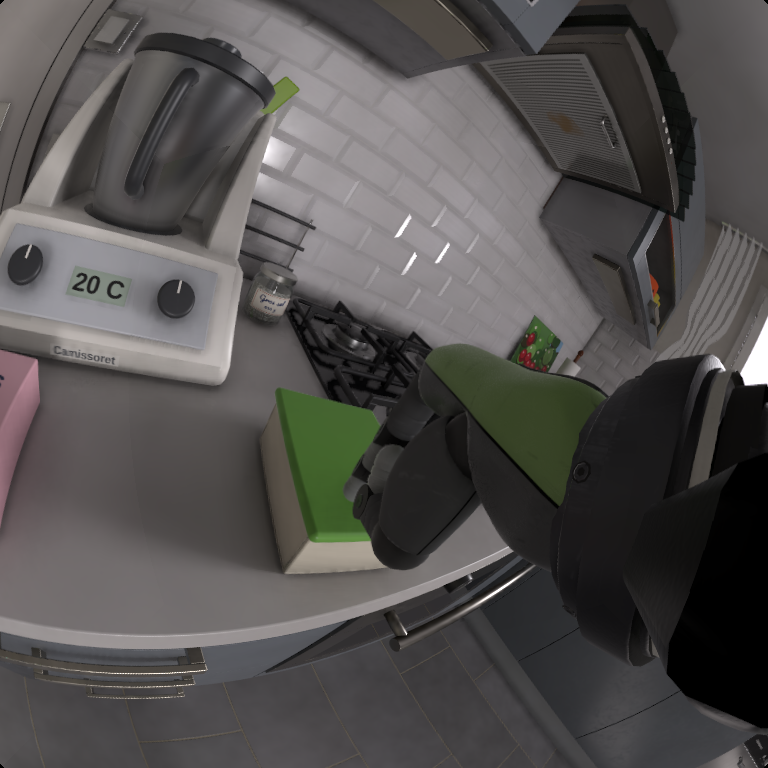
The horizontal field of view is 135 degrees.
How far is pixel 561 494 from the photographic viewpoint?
52 mm

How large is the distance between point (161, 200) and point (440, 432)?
348 millimetres

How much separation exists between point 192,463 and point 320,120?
2.081ft

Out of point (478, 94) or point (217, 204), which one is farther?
point (478, 94)

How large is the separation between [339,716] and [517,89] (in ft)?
5.833

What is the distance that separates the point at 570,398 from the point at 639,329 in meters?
1.510

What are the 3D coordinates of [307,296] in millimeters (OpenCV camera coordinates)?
(-177, -203, 721)

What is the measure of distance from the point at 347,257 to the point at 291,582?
67.3 centimetres

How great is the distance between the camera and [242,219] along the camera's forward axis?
0.323m

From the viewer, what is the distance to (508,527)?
6.5cm

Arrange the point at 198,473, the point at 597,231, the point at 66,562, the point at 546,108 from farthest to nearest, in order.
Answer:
the point at 597,231, the point at 546,108, the point at 198,473, the point at 66,562

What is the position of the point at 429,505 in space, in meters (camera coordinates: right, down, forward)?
(0.013, 0.035, 0.088)

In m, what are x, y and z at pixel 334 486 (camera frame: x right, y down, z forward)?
(-0.031, 0.065, 0.197)

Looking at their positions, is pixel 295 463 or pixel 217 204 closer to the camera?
pixel 295 463

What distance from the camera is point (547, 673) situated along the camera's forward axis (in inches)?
32.08

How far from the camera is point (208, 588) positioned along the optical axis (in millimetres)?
144

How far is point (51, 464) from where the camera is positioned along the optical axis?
127mm

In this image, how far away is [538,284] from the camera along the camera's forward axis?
1.071 metres

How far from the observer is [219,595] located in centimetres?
14.4

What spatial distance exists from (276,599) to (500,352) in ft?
3.927

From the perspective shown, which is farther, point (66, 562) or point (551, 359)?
point (551, 359)

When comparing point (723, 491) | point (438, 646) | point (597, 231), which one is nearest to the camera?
point (723, 491)

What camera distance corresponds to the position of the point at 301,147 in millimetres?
506
